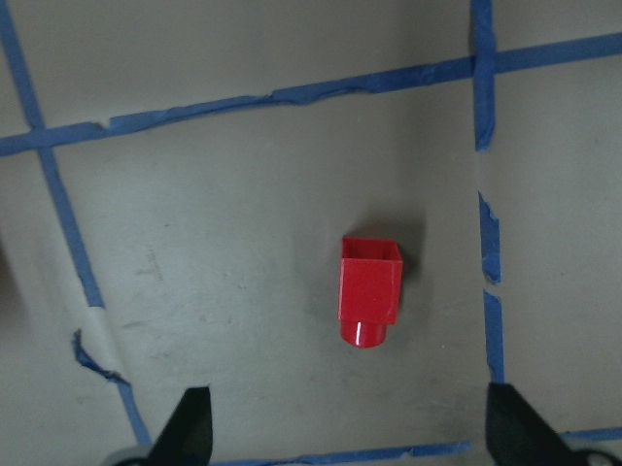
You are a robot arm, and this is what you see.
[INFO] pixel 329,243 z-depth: 257 millimetres.
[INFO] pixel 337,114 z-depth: 234 millimetres.
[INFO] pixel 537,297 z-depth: 260 millimetres.
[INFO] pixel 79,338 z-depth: 288 millimetres.
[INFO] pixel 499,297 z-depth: 262 millimetres.
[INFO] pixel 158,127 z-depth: 241 millimetres.
